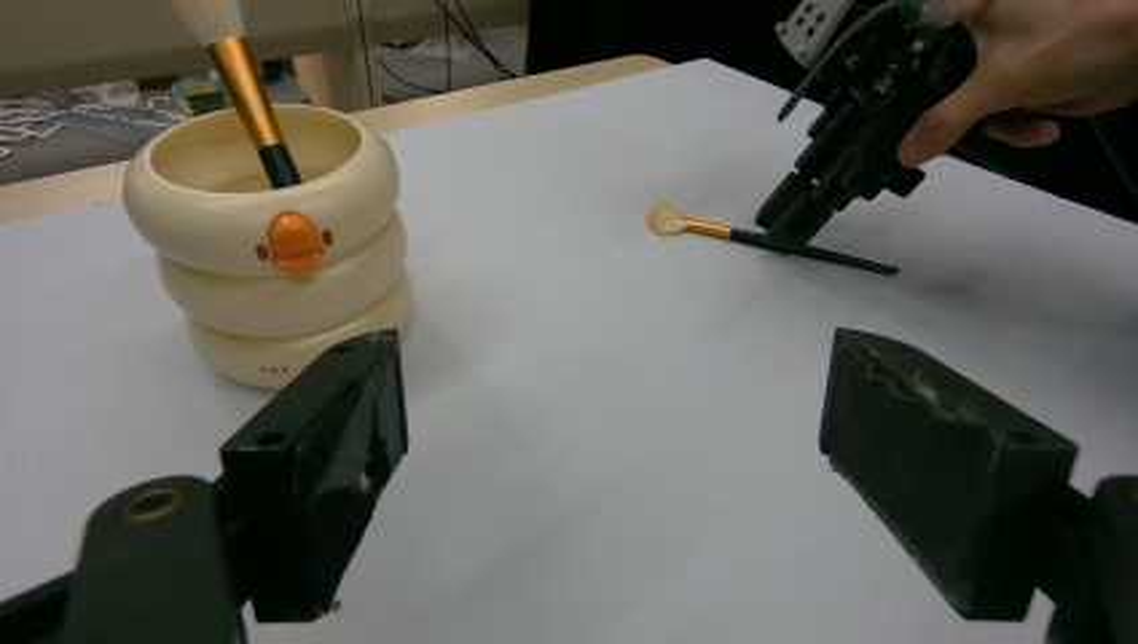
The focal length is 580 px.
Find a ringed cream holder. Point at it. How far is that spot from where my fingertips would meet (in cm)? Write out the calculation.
Where the fingertips would meet: pixel (618, 361), depth ~ 11.4 cm
Ringed cream holder: pixel (283, 261), depth ~ 20.9 cm
Forward = object depth - fingertip depth = 20.9 - 11.4 = 9.5 cm
Right of the fingertips ~ -11.2 cm
Down from the fingertips ~ -2.9 cm
Distance = sqrt(forward**2 + right**2 + down**2) = sqrt(9.5**2 + (-11.2)**2 + (-2.9)**2) = 15.0 cm
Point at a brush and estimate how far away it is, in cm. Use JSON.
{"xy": [669, 221], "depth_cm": 39.5}
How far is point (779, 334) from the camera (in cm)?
32.3
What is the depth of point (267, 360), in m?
0.244
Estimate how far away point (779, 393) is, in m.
0.290
